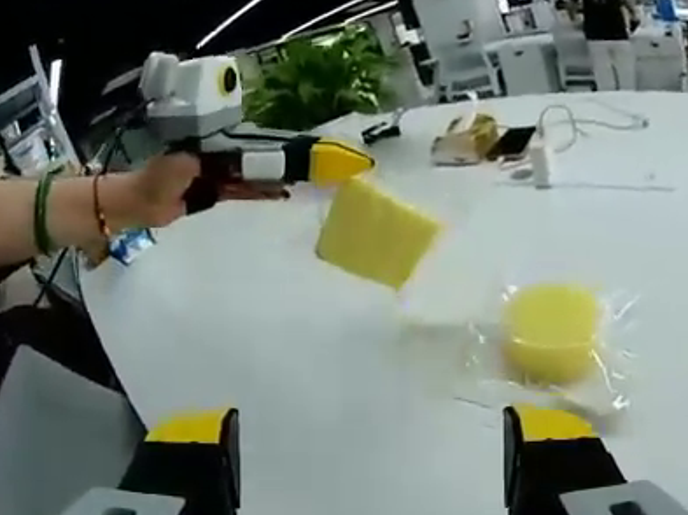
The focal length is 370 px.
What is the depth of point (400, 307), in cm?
39.1
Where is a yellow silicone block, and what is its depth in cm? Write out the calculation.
Location: (377, 237)
Opposite edges: (329, 211), (419, 262)
Apparent size = sqrt((419 - 329)**2 + (262 - 211)**2) = 103 px
Real size ~ 8.4 cm
Distance from the camera = focal length * real size / apparent size = 370 * 8.4 / 103 = 30.2 cm
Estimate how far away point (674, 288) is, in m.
0.261
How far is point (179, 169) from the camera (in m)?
0.261
